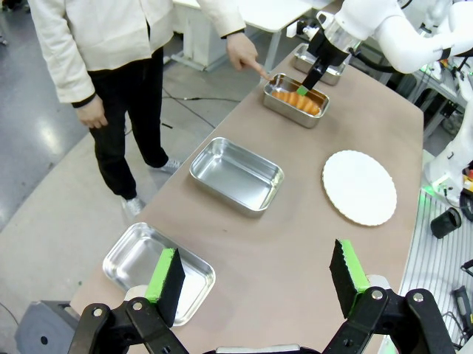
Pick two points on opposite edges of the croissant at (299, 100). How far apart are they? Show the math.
Real size ≈ 12.9 cm
Endpoints: (280, 91), (319, 111)
Size in pixels = √((319 - 280)² + (111 - 91)²) = 44 px
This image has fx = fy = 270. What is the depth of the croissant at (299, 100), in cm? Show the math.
Depth = focal length · real size / size in pixels = 270 · 12.9 / 44 = 79.2 cm
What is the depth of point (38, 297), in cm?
112.8
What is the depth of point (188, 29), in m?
1.944
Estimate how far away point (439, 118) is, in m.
1.499
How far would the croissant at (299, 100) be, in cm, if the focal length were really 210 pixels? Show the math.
Depth = focal length · real size / size in pixels = 210 · 12.9 / 44 = 61.6 cm
